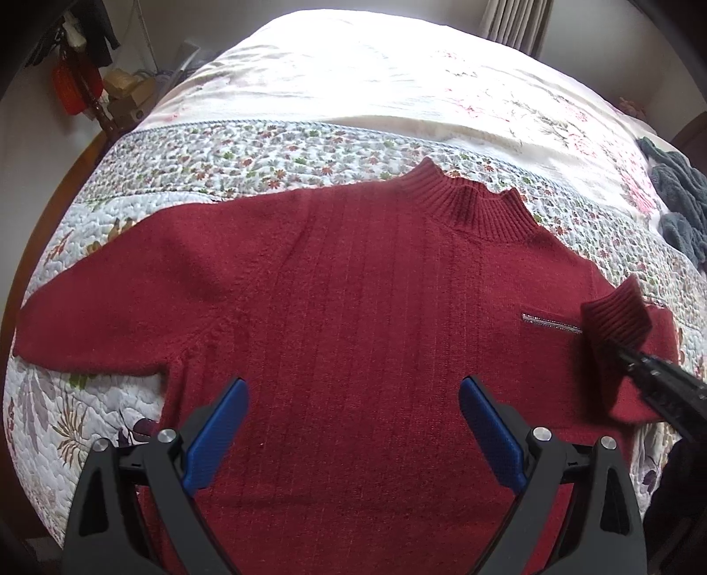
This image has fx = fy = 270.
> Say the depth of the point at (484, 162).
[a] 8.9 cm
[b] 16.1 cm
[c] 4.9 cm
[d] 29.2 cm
[d] 29.2 cm
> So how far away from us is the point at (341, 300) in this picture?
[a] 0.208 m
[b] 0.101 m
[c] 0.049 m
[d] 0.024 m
[a] 0.208 m
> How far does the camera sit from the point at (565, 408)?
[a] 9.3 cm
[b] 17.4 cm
[b] 17.4 cm
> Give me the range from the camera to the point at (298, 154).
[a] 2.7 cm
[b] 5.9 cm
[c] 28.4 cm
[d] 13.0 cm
[c] 28.4 cm
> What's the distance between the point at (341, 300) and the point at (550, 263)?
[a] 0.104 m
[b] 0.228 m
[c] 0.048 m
[b] 0.228 m
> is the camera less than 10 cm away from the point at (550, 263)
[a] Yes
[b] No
[b] No
